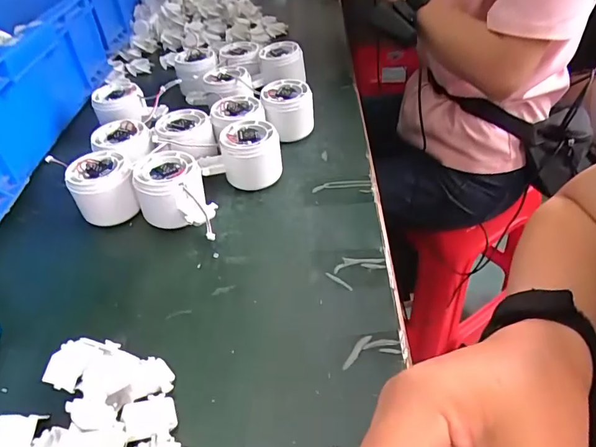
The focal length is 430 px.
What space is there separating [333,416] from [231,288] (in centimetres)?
12.7

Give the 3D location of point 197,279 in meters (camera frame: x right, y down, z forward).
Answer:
(-0.082, 0.045, 0.353)

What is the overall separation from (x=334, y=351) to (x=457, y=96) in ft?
1.73

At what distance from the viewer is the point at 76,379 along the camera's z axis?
27.6 centimetres

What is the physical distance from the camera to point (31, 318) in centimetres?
33.8

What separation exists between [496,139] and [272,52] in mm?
378

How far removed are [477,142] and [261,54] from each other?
36.7 centimetres

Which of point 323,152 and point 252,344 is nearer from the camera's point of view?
point 252,344

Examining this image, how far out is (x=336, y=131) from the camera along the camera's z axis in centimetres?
51.7

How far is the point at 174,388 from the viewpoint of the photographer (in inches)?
11.01

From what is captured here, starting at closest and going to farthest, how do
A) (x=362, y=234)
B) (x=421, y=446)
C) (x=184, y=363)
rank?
(x=421, y=446) < (x=184, y=363) < (x=362, y=234)

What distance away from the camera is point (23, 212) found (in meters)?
0.43

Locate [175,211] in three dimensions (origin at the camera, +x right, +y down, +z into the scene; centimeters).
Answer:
(-10.9, -1.1, 38.5)

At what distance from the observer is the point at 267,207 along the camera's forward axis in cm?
41.3

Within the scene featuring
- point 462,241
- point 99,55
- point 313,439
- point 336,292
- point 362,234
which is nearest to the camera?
point 313,439

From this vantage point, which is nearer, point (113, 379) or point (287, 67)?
point (113, 379)

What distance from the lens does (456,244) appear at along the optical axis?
86.4 centimetres

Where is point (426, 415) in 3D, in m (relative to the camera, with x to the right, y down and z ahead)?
(0.047, 0.071, 0.159)

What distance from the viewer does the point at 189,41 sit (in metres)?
0.70

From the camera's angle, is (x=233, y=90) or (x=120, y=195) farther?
(x=233, y=90)

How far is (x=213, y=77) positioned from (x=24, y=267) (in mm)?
292

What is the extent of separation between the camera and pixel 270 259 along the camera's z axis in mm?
364

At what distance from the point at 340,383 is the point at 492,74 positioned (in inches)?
19.80
